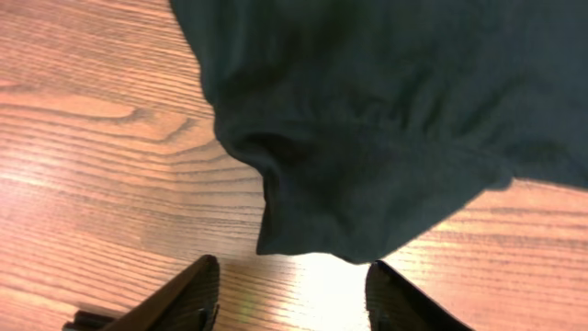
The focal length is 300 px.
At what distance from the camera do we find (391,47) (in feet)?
0.59

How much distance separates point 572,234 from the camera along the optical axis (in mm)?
205

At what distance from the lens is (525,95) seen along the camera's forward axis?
0.18 m

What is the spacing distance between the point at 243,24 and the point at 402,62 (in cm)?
10.0

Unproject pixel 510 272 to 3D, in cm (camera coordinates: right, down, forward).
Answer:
(16.0, 7.9, 22.0)

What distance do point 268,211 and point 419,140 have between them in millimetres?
116

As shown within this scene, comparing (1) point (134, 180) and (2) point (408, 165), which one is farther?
(1) point (134, 180)

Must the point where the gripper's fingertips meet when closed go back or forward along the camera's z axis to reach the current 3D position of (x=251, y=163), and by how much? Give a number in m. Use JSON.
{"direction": "forward", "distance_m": 0.117}

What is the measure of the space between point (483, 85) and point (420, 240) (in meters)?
0.11

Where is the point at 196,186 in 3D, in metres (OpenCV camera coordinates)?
(-0.075, 0.015, 0.225)

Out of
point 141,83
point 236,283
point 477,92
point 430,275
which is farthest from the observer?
point 236,283

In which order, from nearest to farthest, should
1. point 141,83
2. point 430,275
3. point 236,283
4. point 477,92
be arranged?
point 477,92 < point 141,83 < point 430,275 < point 236,283

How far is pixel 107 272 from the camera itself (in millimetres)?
264

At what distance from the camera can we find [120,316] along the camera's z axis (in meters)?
0.28

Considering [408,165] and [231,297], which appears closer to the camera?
[408,165]

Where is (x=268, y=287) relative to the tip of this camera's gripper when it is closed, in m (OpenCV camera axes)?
(-0.021, 0.067, 0.154)

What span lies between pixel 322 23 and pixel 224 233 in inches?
6.60

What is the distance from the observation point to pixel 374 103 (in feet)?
0.62

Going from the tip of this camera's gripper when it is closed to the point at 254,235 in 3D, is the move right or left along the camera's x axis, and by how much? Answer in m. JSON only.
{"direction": "left", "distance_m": 0.031}

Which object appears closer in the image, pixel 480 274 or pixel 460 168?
pixel 460 168

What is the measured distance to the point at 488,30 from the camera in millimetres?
171

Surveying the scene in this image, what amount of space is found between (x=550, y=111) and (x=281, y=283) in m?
0.22

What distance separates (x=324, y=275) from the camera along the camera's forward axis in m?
0.24

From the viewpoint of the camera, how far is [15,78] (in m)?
0.21

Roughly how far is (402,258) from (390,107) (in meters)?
0.12

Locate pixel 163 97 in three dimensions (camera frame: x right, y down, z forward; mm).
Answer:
(-91, -47, 206)

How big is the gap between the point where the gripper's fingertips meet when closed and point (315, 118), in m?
0.12
